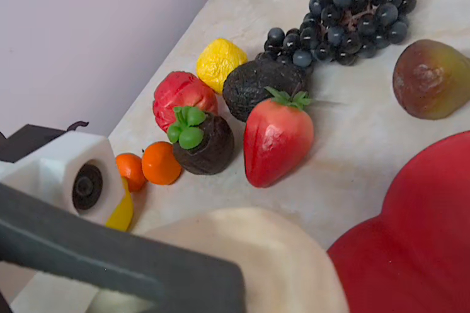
the strawberry measured width: 0.058 m
the strawberry camera depth: 0.349 m
